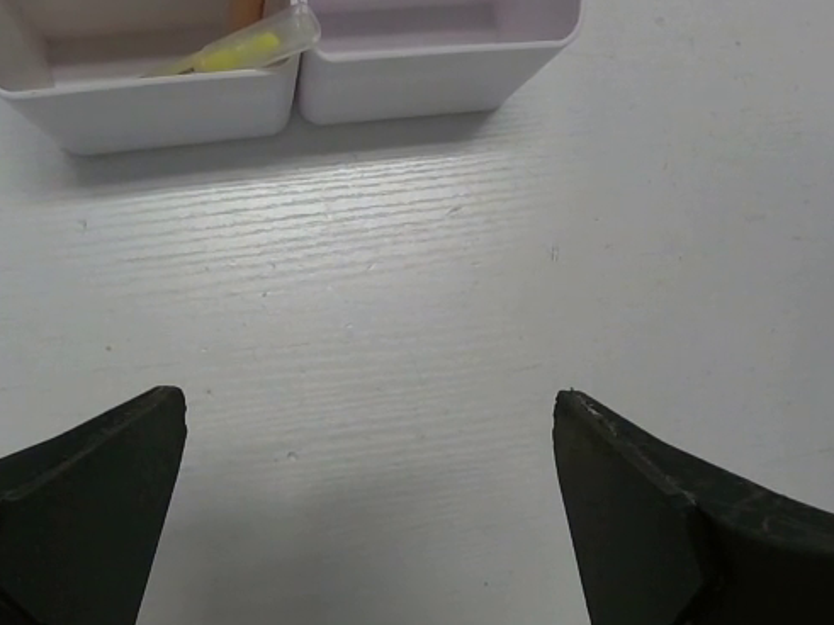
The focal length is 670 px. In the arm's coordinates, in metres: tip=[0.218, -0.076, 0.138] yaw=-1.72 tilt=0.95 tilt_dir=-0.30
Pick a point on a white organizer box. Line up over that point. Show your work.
White organizer box: pixel (445, 9)
Where the gripper would land: (314, 383)
Gap right in the image: about 0.053 m
Gap up in the image: about 0.160 m
Image right, in the arm's axes = (cos(yaw), sin(yaw)) = (cos(-1.72), sin(-1.72)) = (-0.149, -0.989)
Image up, in the arm's axes = (-sin(yaw), cos(yaw)) = (0.989, -0.149)
Move = gap right * image right + gap up * image up = 0.053 * (-0.149, -0.989) + 0.160 * (0.989, -0.149) = (0.150, -0.076) m
Target = tip + move = (0.218, -0.076) + (0.150, -0.076) = (0.368, -0.152) m
Distance to move = sqrt(0.150^2 + (-0.076)^2) = 0.168 m
Already lined up (within 0.02 m)? 0.168 >= 0.02, so no
